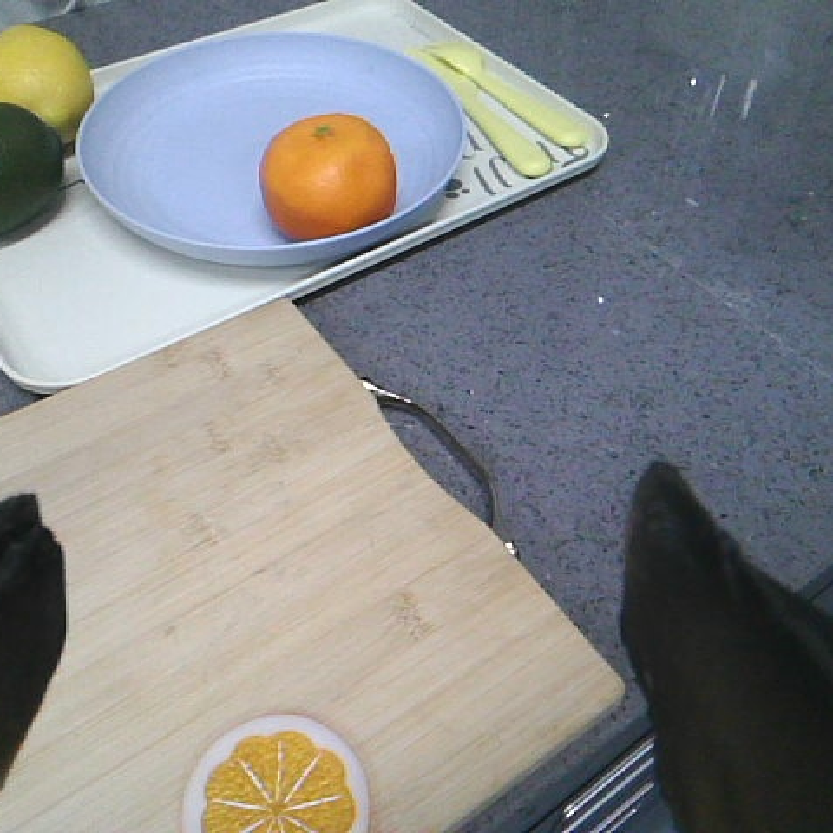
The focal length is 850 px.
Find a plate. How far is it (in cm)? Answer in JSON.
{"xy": [172, 143], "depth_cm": 54.3}
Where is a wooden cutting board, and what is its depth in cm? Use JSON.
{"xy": [268, 563], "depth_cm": 32.8}
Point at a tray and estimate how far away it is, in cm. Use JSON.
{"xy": [72, 299], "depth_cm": 44.5}
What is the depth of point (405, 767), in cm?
27.9
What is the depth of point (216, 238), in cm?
47.8
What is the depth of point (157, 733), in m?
0.286
